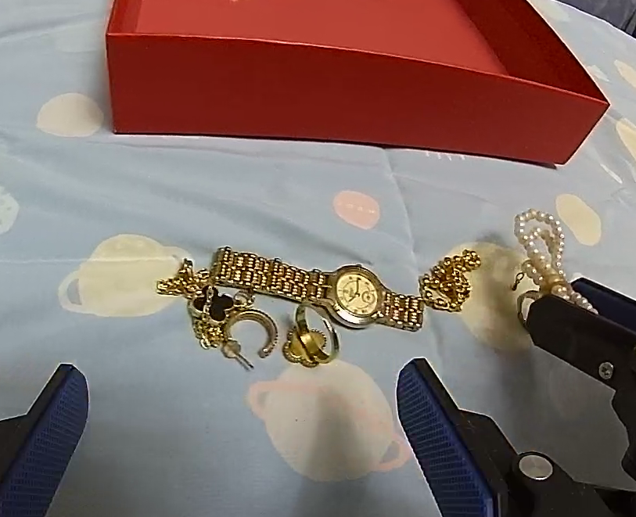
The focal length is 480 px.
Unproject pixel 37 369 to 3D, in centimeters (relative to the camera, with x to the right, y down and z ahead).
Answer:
(-8.3, 3.4, 12.5)

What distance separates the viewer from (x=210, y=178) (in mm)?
181

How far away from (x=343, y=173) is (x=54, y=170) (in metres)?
0.117

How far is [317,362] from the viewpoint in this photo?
0.153 m

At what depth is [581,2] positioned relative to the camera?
2.878ft

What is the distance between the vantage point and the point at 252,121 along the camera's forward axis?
19.0cm

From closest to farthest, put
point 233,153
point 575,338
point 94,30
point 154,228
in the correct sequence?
point 575,338
point 154,228
point 233,153
point 94,30

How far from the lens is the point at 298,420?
142 millimetres

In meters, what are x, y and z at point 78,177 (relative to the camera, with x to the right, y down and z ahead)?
(-0.089, -0.030, 0.165)

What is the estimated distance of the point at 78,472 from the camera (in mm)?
114

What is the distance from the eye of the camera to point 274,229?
17.6 cm

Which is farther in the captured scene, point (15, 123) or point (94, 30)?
point (94, 30)

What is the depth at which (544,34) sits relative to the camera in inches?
9.83

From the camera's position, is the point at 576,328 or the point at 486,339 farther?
the point at 486,339

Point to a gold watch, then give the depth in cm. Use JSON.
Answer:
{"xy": [352, 296], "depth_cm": 16.7}

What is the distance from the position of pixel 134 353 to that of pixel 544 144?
8.55 inches

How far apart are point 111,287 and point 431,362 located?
0.367 ft

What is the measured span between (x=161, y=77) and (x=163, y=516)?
0.147 meters
